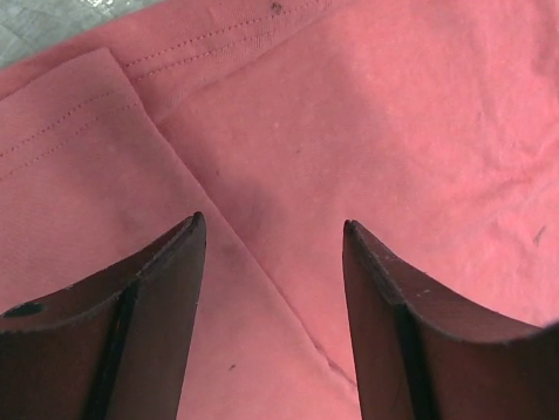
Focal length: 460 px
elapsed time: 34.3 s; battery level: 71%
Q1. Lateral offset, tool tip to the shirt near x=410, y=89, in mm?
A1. right by 64

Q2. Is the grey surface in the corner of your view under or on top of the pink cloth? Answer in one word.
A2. Under

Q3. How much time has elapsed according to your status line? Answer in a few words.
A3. 34.3 s

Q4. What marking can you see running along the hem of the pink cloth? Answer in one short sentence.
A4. Two parallel rows of stitching run along the hem.

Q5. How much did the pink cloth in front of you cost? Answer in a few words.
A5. Can't tell from the photo.

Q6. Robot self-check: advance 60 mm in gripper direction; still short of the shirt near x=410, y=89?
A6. yep

